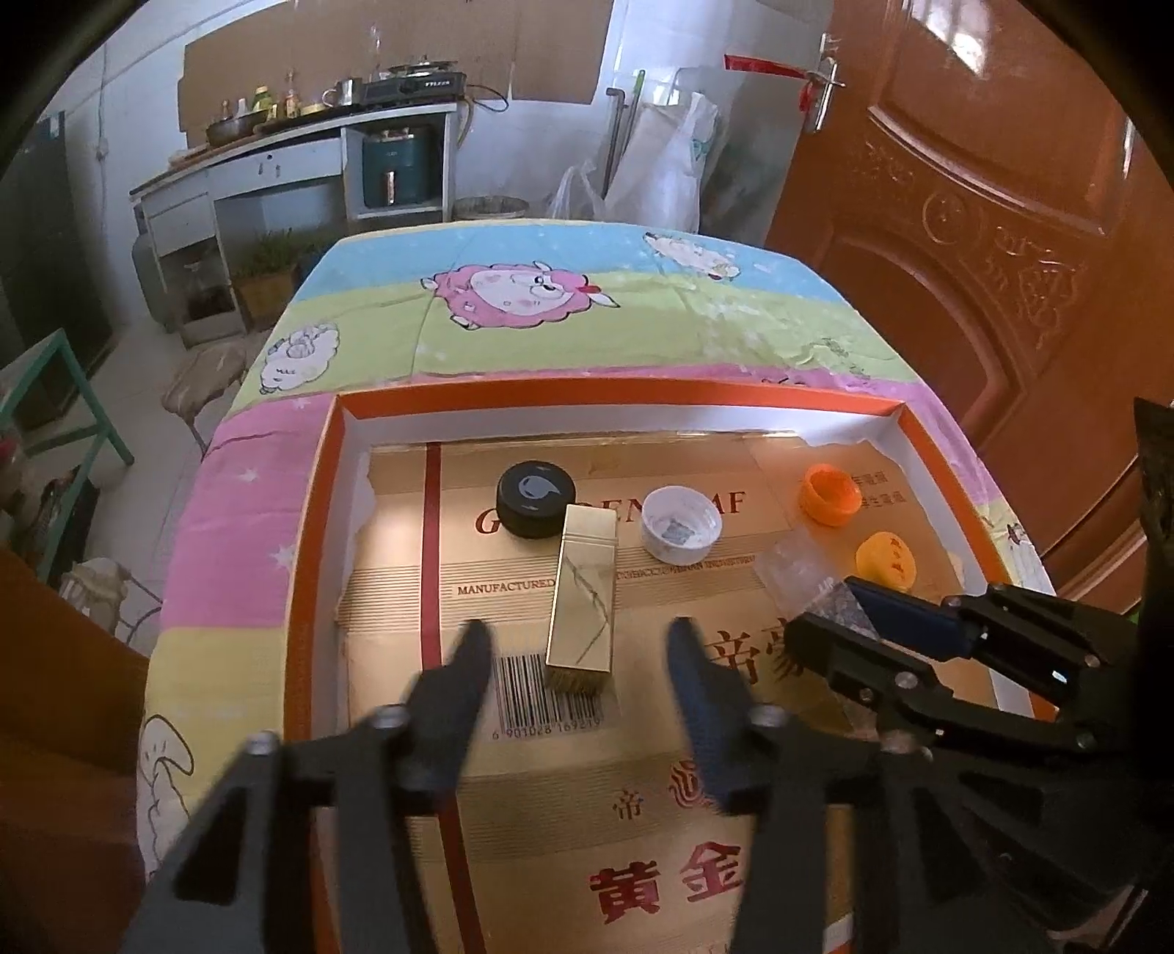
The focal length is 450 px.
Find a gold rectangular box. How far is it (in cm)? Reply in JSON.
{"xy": [583, 594], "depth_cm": 13.1}
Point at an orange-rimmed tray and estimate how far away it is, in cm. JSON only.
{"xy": [316, 514], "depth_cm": 13.1}
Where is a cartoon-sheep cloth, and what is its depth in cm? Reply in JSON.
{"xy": [514, 294], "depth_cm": 28.3}
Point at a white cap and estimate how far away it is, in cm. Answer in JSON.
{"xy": [681, 524], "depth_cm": 16.2}
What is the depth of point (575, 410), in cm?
18.7
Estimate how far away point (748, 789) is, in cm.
6.2
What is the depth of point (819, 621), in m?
0.127
